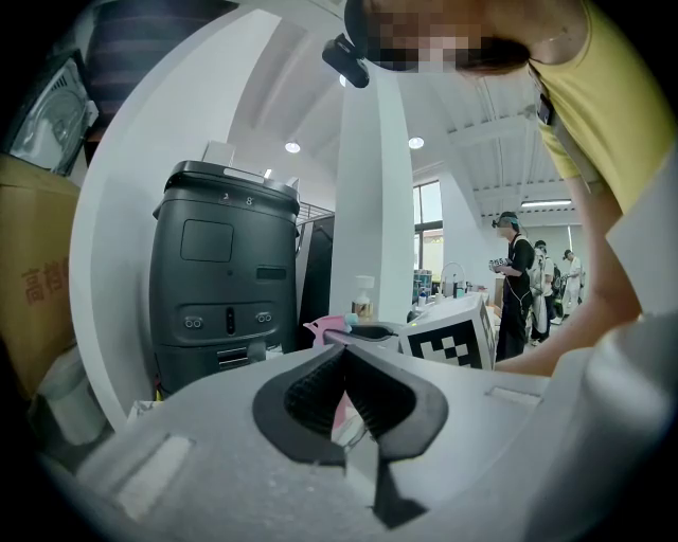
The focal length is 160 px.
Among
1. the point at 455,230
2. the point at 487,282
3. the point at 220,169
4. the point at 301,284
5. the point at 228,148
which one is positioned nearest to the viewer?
the point at 220,169

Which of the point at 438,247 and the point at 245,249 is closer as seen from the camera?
the point at 245,249

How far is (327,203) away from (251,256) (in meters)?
5.704

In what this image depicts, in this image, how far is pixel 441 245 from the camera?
193.77 inches

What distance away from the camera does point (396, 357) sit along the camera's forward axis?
8.2cm

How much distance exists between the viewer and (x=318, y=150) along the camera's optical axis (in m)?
4.611

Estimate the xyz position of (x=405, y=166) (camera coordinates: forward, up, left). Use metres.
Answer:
(0.522, 0.390, -0.242)

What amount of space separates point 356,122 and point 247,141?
5.452 meters

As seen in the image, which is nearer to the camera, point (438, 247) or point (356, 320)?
point (356, 320)

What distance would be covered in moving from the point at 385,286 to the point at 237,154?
20.225 ft

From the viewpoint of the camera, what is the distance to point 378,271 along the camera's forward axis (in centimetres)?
44.3

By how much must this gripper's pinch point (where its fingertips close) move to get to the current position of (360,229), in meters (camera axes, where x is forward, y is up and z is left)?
(0.392, 0.183, -0.054)

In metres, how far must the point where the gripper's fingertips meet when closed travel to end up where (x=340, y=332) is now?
0.103

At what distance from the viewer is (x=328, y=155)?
4.792 meters

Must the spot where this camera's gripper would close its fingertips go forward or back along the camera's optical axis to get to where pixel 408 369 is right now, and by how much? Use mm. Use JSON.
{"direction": "back", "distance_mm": 42}

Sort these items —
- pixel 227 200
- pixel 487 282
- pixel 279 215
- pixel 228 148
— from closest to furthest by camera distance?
pixel 227 200 < pixel 279 215 < pixel 228 148 < pixel 487 282

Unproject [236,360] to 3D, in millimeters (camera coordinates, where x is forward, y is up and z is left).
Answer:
(450, -315, 360)

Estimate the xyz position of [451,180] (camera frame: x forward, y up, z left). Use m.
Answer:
(4.299, 2.966, -3.675)

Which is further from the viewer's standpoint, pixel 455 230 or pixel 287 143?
pixel 455 230

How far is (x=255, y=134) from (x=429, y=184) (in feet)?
19.521

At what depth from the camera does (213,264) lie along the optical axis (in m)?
0.408

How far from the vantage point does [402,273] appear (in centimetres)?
50.6

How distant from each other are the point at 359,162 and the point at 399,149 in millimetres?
171

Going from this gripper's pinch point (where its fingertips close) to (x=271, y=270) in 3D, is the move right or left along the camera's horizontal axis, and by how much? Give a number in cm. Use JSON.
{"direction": "left", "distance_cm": 25.7}

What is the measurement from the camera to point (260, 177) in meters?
0.433

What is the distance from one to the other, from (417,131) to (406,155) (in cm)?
444.9

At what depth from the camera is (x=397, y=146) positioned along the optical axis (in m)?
0.496
